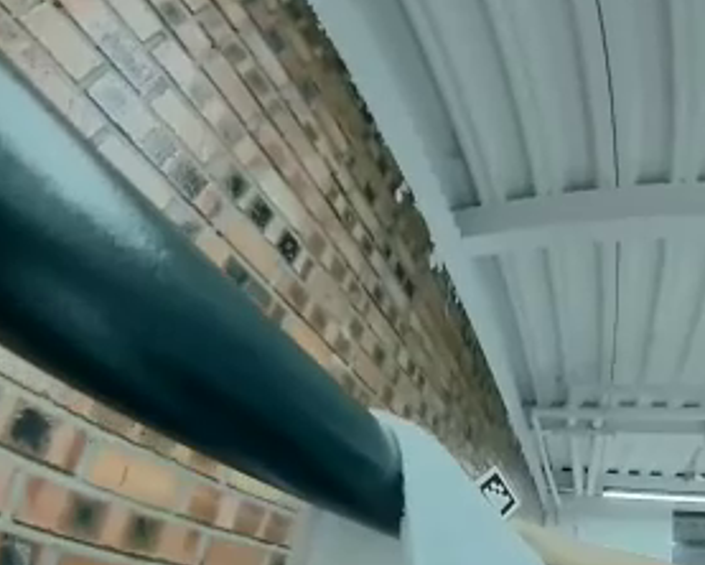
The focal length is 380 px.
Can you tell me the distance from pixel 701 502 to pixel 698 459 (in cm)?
74.6

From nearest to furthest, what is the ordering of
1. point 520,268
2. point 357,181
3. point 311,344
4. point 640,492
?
point 311,344
point 357,181
point 520,268
point 640,492

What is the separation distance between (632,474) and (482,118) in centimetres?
372.9

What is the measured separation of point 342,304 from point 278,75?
445 mm

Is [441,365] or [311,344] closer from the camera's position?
[311,344]

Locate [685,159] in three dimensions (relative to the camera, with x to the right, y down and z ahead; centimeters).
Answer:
(114.0, -54.1, 114.2)

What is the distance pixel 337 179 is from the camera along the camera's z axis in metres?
0.836

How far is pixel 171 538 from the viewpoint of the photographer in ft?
1.274

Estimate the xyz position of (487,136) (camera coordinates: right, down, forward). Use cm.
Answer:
(47.4, -56.2, 142.7)

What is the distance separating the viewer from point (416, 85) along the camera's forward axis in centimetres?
137.5

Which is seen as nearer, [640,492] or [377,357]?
[377,357]

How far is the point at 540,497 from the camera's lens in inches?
112.66

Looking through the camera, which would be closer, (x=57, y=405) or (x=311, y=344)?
(x=57, y=405)

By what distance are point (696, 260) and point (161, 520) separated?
2046 millimetres

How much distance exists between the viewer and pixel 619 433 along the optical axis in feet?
6.778

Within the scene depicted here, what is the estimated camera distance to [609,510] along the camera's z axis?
2797 millimetres

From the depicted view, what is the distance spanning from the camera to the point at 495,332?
5.730 ft

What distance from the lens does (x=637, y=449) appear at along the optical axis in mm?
2599

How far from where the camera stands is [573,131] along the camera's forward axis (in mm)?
1284

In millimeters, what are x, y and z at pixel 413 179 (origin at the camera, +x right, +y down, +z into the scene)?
(172, -305, 1169)

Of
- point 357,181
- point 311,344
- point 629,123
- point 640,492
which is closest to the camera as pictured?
point 311,344

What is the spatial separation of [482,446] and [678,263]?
1.230m

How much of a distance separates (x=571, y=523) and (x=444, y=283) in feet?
11.064
